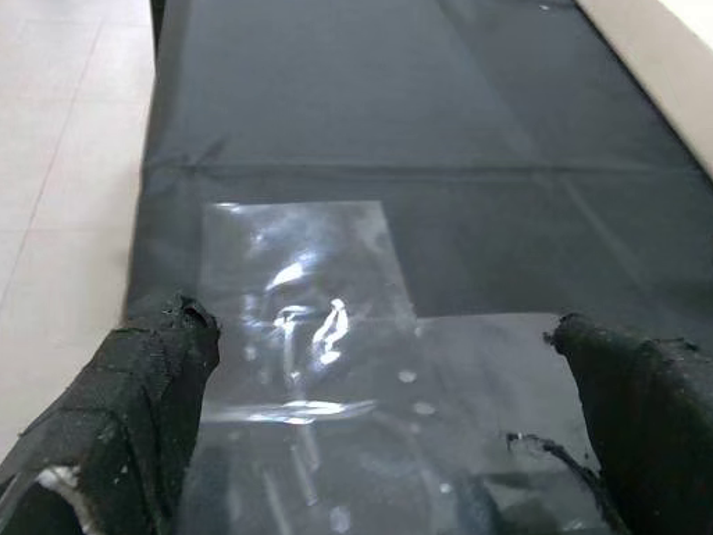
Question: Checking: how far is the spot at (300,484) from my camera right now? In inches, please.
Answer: Approximately 5.5 in.

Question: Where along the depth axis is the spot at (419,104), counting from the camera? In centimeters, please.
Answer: Approximately 30.2 cm.

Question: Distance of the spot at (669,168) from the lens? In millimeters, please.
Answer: Approximately 287 mm.

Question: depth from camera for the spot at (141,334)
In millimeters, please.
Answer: Approximately 80 mm.

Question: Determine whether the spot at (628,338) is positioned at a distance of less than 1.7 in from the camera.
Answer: No.

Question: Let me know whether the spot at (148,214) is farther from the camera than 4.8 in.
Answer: Yes.

